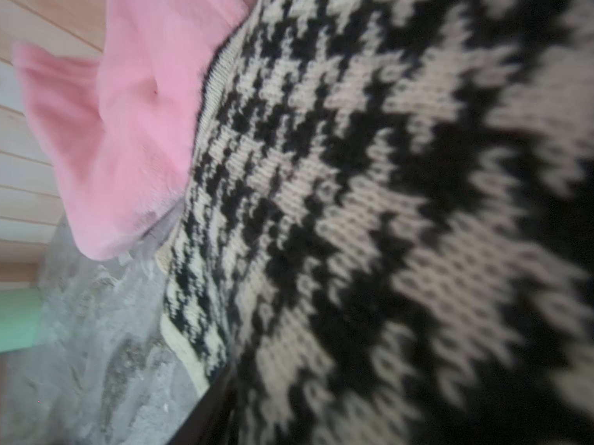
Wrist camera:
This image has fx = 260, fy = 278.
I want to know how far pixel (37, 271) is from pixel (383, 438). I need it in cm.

Estimated: 79.3 cm.

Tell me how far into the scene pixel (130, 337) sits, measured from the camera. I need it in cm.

The camera is 27.6 cm from pixel (130, 337).

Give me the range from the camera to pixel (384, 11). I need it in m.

Pixel (384, 11) sits about 0.069 m away.

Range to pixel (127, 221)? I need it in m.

Maybe 0.219 m.

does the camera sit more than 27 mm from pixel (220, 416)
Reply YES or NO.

YES

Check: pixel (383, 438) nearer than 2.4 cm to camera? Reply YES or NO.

NO

